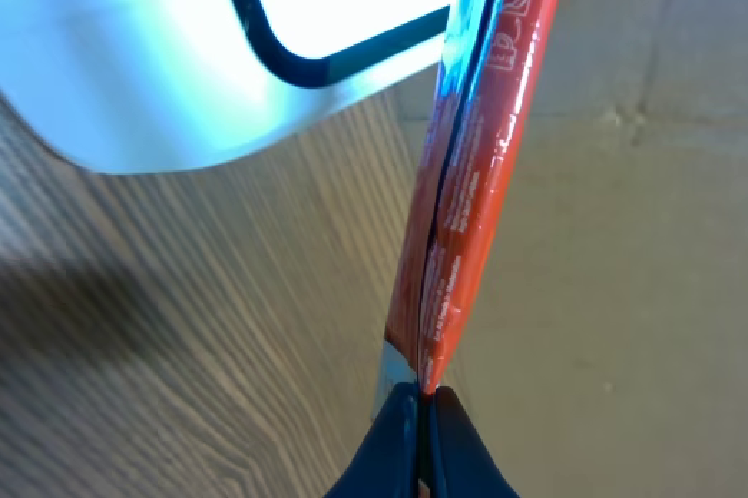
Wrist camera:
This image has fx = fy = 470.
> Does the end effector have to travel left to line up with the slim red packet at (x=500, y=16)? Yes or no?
no
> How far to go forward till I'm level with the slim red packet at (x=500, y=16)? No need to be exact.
0.01 metres
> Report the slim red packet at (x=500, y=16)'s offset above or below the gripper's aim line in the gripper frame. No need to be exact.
0.07 metres up
